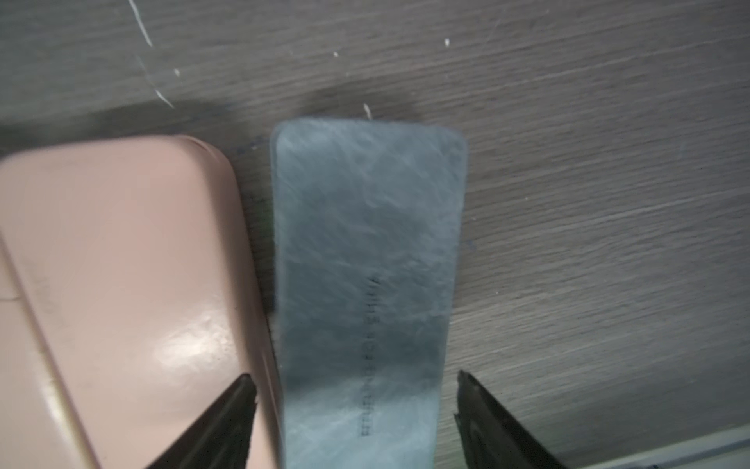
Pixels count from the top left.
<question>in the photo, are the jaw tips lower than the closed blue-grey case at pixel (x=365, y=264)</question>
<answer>yes</answer>
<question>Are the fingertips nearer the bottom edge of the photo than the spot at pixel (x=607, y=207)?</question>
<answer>yes</answer>
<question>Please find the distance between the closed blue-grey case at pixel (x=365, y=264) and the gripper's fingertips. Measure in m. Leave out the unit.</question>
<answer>0.043</answer>
